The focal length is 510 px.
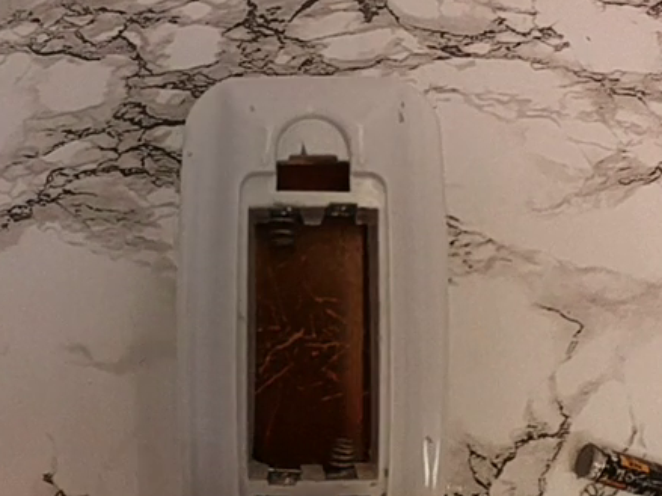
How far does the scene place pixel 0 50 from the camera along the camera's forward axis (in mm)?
167

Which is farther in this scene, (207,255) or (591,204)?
(591,204)

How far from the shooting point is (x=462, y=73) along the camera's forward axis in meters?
0.16

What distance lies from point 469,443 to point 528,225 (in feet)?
0.21

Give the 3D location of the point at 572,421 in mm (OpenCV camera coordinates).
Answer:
(67, 47, 125)

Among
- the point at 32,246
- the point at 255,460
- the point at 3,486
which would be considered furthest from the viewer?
the point at 32,246

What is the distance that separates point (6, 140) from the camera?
153 millimetres

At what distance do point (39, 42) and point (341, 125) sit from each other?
0.501 feet

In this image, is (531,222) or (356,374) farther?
(531,222)

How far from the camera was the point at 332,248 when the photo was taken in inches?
3.42

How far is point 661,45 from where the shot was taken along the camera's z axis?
0.17m

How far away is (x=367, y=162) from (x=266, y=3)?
115 mm

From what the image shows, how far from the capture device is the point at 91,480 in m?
0.12

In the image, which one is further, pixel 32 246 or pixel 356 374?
pixel 32 246

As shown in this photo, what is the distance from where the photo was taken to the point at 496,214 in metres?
0.14

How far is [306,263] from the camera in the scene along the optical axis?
3.41 inches

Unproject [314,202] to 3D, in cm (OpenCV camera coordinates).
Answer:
(-0.3, -0.8, 8.5)

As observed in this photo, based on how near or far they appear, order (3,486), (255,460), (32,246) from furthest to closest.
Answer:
(32,246) → (3,486) → (255,460)

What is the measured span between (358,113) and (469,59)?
0.09 metres

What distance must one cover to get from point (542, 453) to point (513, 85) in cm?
11.5

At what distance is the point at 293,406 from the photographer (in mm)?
82

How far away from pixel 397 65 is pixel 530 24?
2.27 inches

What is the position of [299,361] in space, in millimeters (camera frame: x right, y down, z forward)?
(-5, 19, 84)
